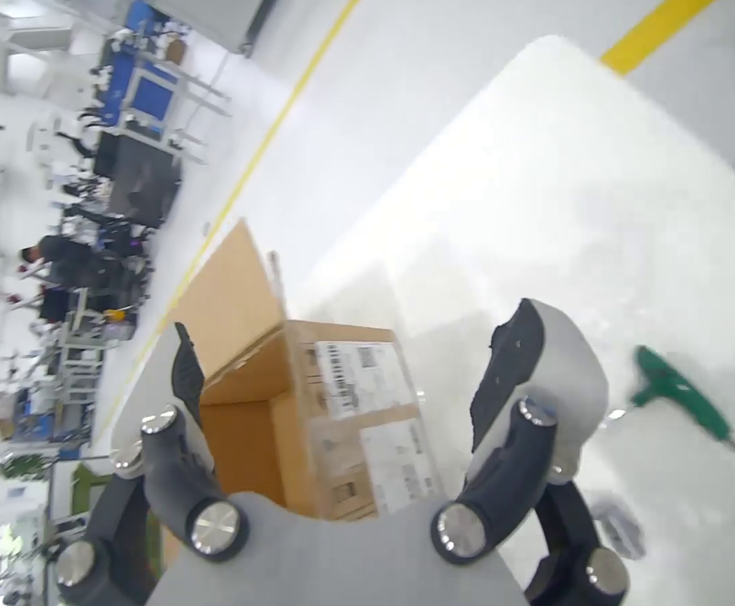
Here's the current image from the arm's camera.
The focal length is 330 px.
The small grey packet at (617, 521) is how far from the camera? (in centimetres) Around 23cm.
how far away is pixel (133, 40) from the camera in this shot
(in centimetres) Its depth is about 258cm.
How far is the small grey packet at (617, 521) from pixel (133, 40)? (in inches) roughly 162in
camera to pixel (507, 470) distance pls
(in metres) Roughly 0.06m from the viewpoint.
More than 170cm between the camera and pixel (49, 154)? yes
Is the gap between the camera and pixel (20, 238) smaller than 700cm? yes
